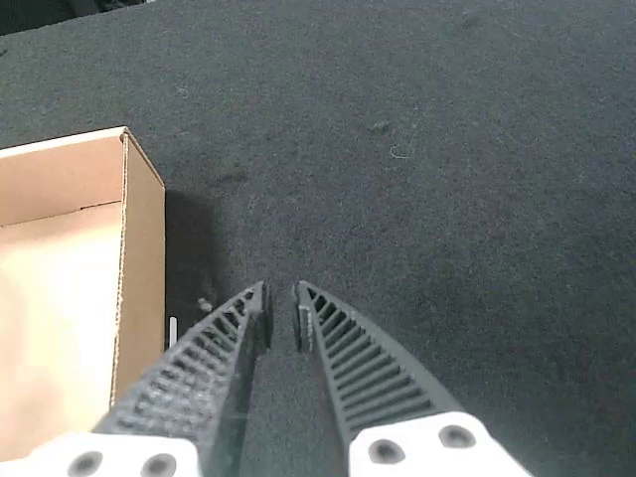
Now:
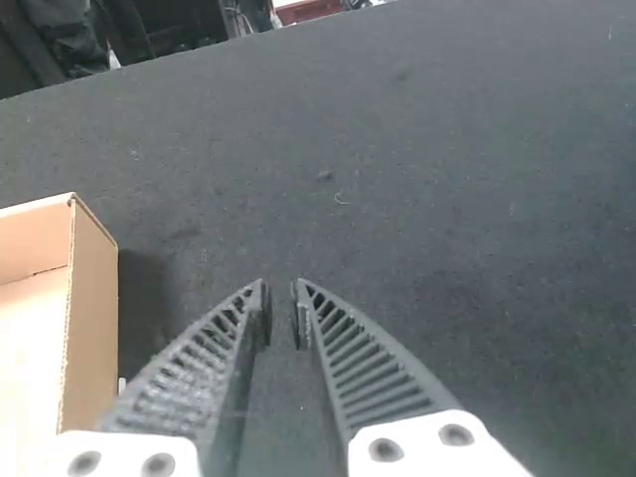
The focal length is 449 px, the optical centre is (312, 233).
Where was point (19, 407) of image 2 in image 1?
[68, 338]
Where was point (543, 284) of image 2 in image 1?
[608, 258]
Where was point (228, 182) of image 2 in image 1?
[277, 127]
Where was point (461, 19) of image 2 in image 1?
out of view
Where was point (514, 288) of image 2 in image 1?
[577, 260]
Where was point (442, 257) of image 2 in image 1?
[502, 222]
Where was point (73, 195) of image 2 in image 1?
[125, 129]
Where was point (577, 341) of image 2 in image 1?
out of view
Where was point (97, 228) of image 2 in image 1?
[148, 166]
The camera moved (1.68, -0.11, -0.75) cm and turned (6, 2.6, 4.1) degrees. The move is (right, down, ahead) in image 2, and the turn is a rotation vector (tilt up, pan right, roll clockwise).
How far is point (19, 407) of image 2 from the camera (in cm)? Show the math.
Match in image 1: (68, 338)
Lens distortion: small
Corrected for the turn = (68, 338) rotated by (-6, -2.6, -4.1) degrees = (43, 412)
Shift in x = 43 - 19 = 24 px
Pixels from centre = 43 - 312 = -269 px
Depth = (focal length * move right - pixels from centre * move ahead) / shift = (449 * 1.68 - (-269) * (-0.75)) / 24 = (754.32 - 201.75) / 24 = 552.57 / 24 = 23.0 cm
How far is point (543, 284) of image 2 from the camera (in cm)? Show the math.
Match in image 1: (608, 258)
Lens distortion: small
Corrected for the turn = (608, 258) rotated by (-6, -2.6, -4.1) degrees = (585, 284)
Shift in x = 585 - 543 = 42 px
Pixels from centre = 585 - 312 = 273 px
Depth = (focal length * move right - pixels from centre * move ahead) / shift = (449 * 1.68 - 273 * (-0.75)) / 42 = (754.32 - (-204.75)) / 42 = 959.07 / 42 = 22.8 cm
